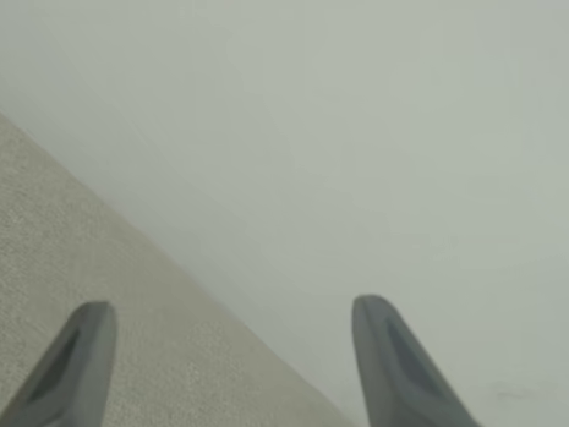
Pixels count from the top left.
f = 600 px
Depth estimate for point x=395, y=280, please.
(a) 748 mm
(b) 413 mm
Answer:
(a) 748 mm
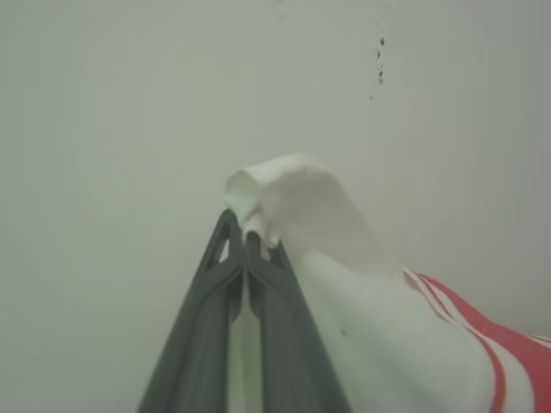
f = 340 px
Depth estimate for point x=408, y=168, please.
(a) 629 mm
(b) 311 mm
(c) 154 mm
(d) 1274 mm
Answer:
(b) 311 mm
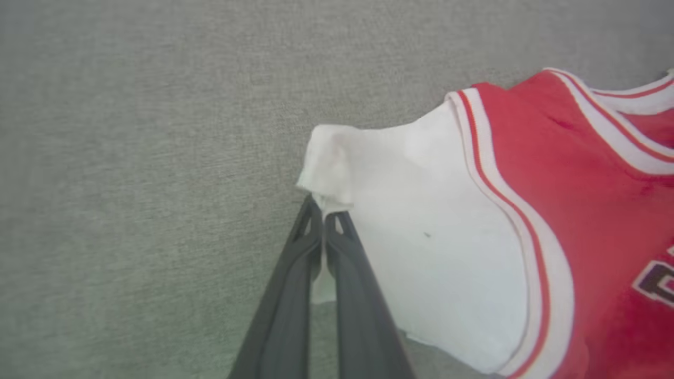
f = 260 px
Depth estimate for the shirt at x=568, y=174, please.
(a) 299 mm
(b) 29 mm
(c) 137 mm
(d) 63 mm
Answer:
(c) 137 mm
